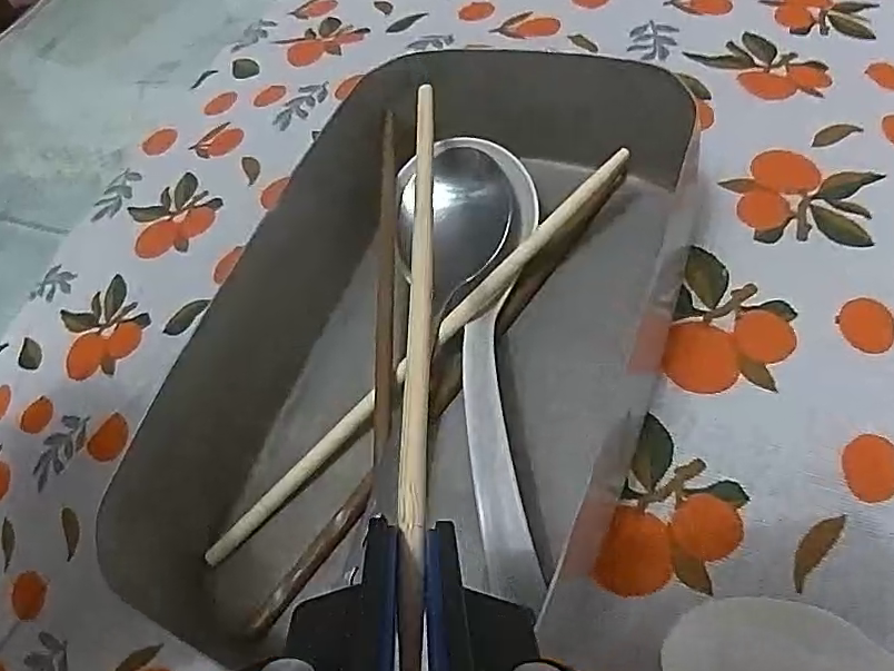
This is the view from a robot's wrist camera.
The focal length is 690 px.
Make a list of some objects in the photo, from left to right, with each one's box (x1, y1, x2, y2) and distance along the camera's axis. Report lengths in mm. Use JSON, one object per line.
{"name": "gray metal tray", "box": [97, 50, 697, 664], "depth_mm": 231}
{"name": "metal spoon", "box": [397, 139, 518, 318], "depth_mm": 224}
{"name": "metal spoon", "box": [458, 138, 547, 613], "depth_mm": 167}

